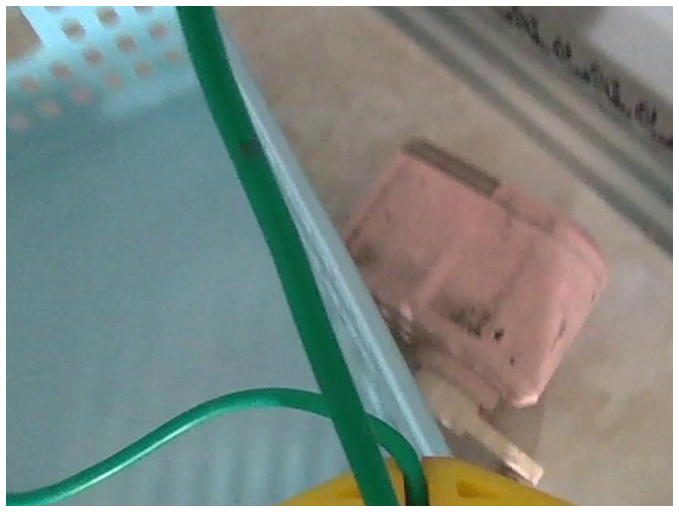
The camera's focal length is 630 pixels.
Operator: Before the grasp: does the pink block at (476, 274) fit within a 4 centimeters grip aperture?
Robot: No
